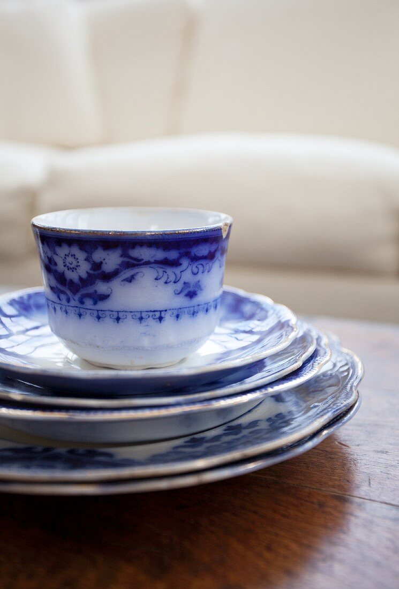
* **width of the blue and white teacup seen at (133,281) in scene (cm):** 8
